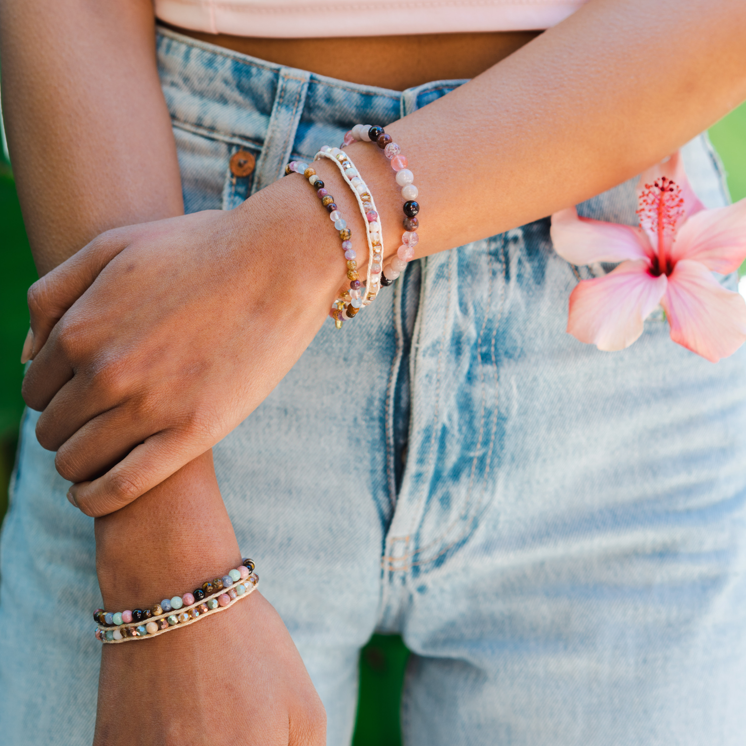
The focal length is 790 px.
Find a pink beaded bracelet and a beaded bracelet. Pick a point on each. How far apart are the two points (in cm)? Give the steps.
Pink beaded bracelet: pixel (406, 193), depth ≈ 30.1 cm
Beaded bracelet: pixel (365, 213), depth ≈ 29.8 cm
Offset across the image ≈ 1.8 cm
Depth offset = 30.1 − 29.8 = 0.3 cm
Distance = √(offset across the image² + depth offset²) = √(1.8² + 0.3²) = 1.8 cm
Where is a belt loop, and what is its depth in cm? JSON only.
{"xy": [281, 127], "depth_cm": 33.7}
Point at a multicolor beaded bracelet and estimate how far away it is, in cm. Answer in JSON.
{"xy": [346, 244], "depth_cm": 29.6}
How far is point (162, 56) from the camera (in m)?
0.363
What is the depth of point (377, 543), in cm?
36.6
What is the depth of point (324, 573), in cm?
37.3
